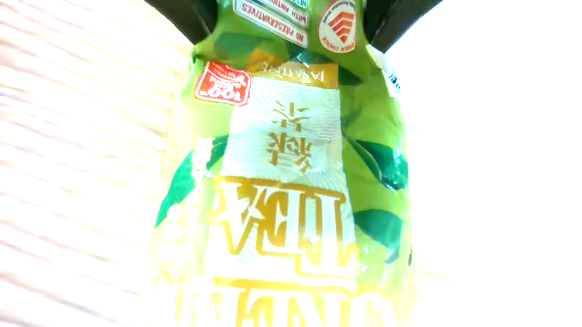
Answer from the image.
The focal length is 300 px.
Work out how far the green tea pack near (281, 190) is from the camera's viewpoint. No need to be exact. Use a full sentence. The distance from the camera to the green tea pack near (281, 190) is 6 cm.
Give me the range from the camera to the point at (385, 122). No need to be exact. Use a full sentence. The camera sees the point at (385, 122) at a depth of 7 cm.
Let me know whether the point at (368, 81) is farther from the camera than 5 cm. yes
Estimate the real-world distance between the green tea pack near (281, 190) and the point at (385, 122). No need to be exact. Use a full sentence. distance from the green tea pack near (281, 190) to the point at (385, 122) is roughly 3 cm
